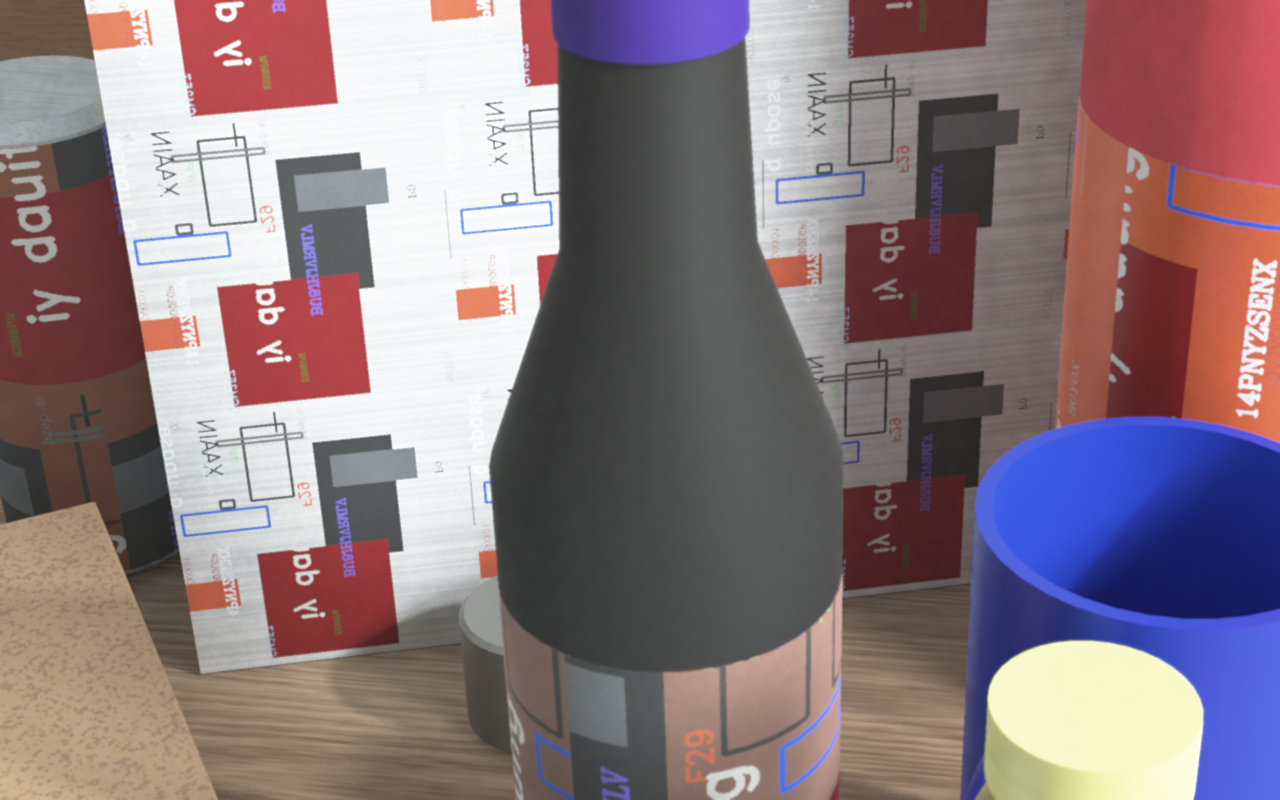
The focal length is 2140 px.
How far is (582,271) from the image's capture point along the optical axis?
1.092ft

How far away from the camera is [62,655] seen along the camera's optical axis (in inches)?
17.95

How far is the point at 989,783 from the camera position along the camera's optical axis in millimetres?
309

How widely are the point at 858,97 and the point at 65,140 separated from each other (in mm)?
190

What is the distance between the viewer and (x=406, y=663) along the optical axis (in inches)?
21.38

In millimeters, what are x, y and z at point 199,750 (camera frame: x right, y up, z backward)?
(-106, -85, -516)

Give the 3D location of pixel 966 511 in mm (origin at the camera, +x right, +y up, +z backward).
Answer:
(84, -29, -552)

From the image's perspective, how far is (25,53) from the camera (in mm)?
2870

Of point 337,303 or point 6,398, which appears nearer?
point 337,303

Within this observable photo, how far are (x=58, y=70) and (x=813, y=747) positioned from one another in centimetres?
28.5

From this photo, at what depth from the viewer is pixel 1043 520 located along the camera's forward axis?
1.367 ft

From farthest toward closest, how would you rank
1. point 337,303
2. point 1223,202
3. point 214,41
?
1. point 337,303
2. point 214,41
3. point 1223,202

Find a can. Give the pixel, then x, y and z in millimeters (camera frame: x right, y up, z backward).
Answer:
(72, 320), at (-142, 20, -536)

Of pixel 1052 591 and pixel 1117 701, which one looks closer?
pixel 1117 701

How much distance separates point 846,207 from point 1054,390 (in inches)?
3.07

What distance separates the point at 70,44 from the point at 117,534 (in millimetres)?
2465

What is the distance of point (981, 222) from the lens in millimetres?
511

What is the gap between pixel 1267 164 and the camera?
40.5 centimetres
